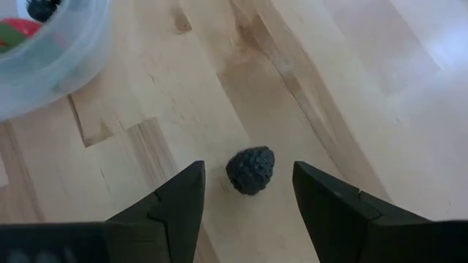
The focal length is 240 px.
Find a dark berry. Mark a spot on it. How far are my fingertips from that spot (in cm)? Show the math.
Where the fingertips would meet: pixel (255, 171), depth ≈ 10.9 cm
Dark berry: pixel (250, 170), depth ≈ 12.1 cm
Forward = object depth - fingertip depth = 12.1 - 10.9 = 1.2 cm
Right of the fingertips ≈ -0.1 cm
Down from the fingertips ≈ 0.1 cm
Total distance = √(forward² + right² + down²) = √(1.2² + (-0.1)² + 0.1²) = 1.2 cm
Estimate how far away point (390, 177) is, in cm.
13.7
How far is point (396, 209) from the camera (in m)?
0.067
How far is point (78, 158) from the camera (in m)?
0.136
